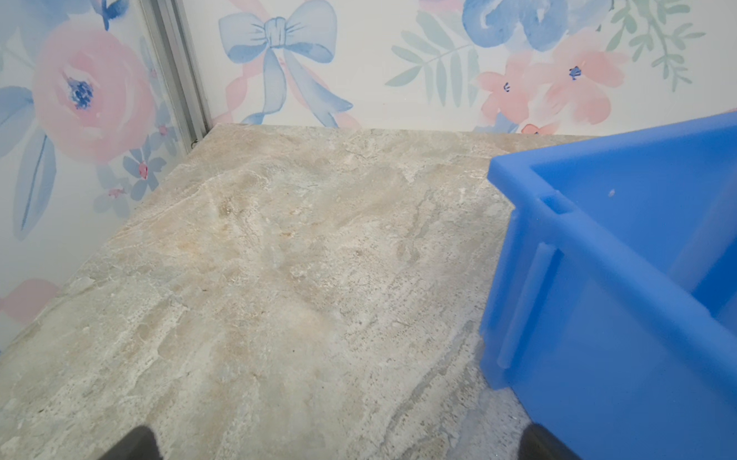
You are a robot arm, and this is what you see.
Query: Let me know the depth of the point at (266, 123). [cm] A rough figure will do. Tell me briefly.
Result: Measured from the camera, the point at (266, 123) is 50cm away.
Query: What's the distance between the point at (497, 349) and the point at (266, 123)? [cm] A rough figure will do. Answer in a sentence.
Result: Measured in 3D, the distance from the point at (497, 349) to the point at (266, 123) is 42cm.
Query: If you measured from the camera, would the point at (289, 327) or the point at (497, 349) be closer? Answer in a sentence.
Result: Measured from the camera, the closer of the point at (289, 327) and the point at (497, 349) is the point at (497, 349).
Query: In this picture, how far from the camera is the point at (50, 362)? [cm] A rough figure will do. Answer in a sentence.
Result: In this image, the depth of the point at (50, 362) is roughly 22cm.
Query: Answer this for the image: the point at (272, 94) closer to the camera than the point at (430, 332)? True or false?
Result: false
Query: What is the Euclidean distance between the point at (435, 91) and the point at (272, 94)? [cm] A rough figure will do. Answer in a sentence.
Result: Going straight from the point at (435, 91) to the point at (272, 94) covers 20cm.
